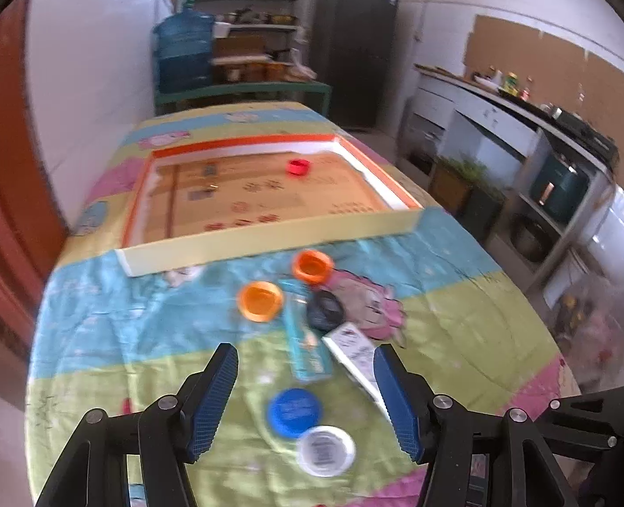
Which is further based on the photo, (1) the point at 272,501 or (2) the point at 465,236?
(2) the point at 465,236

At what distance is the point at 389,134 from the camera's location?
2.331 m

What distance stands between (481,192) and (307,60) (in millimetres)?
1859

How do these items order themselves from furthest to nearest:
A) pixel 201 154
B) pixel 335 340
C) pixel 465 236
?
pixel 201 154 → pixel 465 236 → pixel 335 340

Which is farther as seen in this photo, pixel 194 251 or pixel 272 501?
pixel 194 251

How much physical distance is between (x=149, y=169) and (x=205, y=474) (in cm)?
35.2

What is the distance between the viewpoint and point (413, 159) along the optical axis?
161.5 cm

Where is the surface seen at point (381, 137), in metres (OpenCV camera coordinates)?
(0.644, -1.092, 2.304)

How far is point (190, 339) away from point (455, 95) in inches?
60.56

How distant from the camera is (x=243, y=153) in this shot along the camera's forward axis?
15.26 inches

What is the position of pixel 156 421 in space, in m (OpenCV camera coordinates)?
(-0.046, 0.048, 0.058)

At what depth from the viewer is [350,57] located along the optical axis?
1808mm

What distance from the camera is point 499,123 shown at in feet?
3.003

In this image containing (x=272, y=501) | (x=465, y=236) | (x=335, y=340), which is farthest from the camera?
(x=465, y=236)

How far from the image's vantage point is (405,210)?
0.266m

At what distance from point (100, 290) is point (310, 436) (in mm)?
208

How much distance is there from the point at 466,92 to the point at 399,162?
0.735 m

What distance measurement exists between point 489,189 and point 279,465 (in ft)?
4.792

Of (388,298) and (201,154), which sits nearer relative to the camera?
(388,298)

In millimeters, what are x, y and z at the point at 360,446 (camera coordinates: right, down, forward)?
(30, 114, 129)

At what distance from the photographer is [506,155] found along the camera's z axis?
1180 mm

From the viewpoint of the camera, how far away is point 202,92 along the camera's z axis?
955mm

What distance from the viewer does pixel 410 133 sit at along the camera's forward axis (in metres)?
1.556
